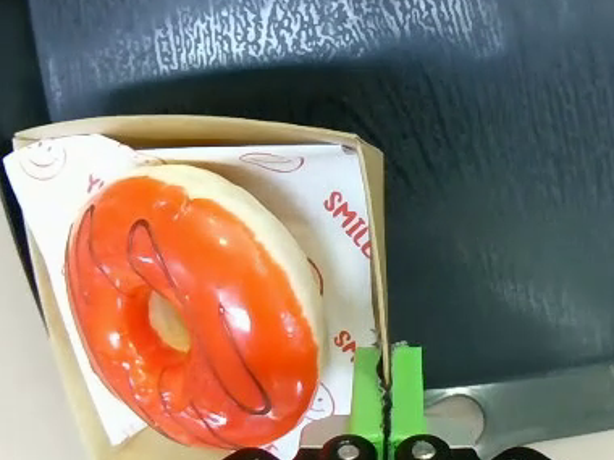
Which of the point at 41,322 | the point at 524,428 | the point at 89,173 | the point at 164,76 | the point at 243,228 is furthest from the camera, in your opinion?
the point at 41,322

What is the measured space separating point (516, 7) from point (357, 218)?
109 millimetres

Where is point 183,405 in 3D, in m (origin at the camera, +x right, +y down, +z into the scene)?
(-0.035, 0.048, 0.155)

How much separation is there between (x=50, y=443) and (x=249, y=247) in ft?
0.87

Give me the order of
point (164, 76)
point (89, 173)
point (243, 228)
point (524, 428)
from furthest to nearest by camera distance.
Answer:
point (524, 428) → point (164, 76) → point (89, 173) → point (243, 228)

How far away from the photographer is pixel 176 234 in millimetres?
140

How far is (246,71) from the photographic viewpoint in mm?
213

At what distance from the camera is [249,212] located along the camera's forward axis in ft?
0.46

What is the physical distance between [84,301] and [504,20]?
0.555 ft

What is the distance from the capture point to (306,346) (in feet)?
0.46

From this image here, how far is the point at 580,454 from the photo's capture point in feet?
0.91

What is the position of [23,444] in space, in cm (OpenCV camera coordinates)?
(-18.2, 13.4, 32.5)

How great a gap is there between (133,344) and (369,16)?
0.445 feet

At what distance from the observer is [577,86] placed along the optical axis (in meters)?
0.20

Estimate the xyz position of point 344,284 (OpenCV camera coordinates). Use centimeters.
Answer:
(1.0, 1.5, 15.4)

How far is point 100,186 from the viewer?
159 mm

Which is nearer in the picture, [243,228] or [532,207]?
[243,228]

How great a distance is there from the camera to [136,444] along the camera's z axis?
203 mm

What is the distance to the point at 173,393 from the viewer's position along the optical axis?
0.16 meters

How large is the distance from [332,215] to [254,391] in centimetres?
4.9

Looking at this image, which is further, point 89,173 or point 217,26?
point 217,26

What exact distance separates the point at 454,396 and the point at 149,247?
0.573 feet

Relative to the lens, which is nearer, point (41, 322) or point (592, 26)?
point (592, 26)
